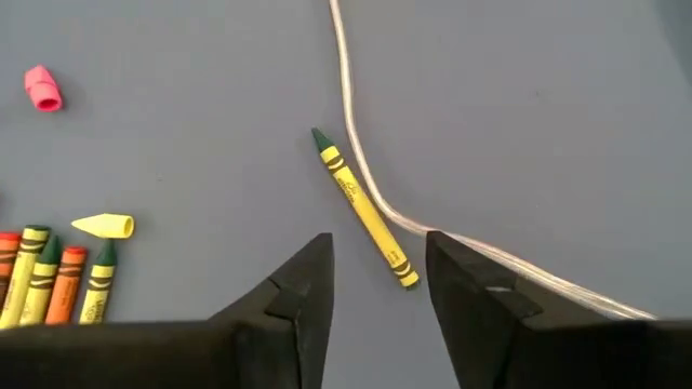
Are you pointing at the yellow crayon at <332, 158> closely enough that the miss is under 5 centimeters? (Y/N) Y.
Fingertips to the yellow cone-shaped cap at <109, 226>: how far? Roughly 13.7 centimeters.
